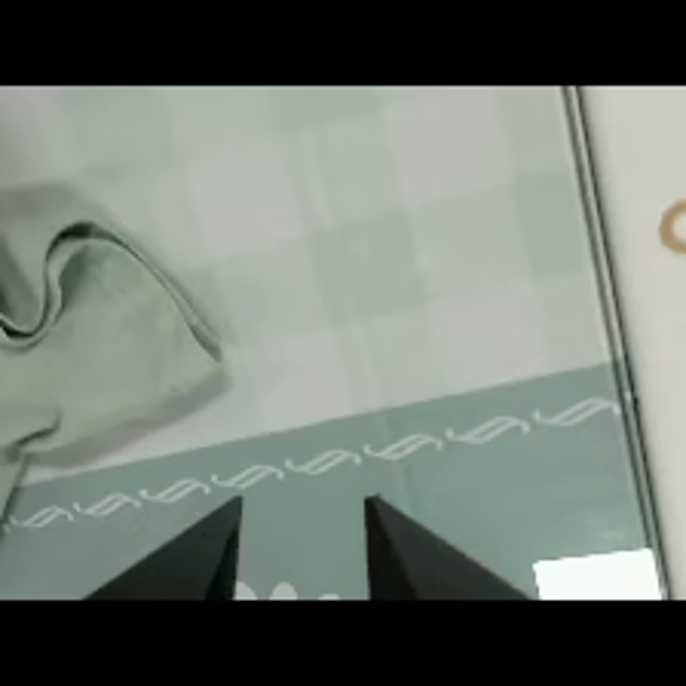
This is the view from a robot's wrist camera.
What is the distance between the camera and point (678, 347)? around 294 millimeters
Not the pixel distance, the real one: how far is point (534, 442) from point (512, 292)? around 69 millimeters
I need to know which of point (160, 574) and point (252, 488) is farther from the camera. point (252, 488)
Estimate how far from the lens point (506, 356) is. around 300 millimeters
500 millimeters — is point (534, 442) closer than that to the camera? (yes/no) yes
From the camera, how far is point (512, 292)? around 291 millimeters
